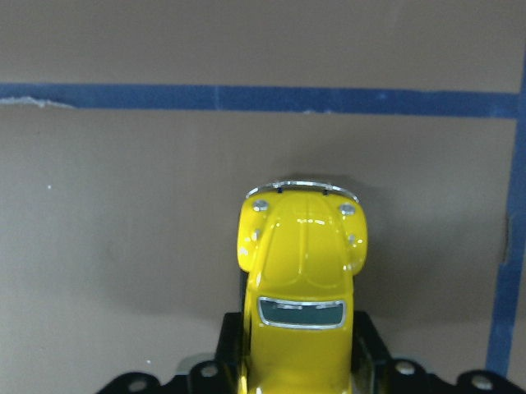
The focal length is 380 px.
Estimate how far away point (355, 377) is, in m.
0.145
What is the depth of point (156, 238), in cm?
16.4
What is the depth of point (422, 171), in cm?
15.7
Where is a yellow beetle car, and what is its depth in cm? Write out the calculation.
Position in the image: (302, 272)
Edges: (244, 287), (353, 287)
Span in the image = 353 - 244 = 109 px
Physical span ≈ 3.7 cm
Depth = focal length * physical span / span in the image = 380 * 3.7 / 109 = 12.9 cm
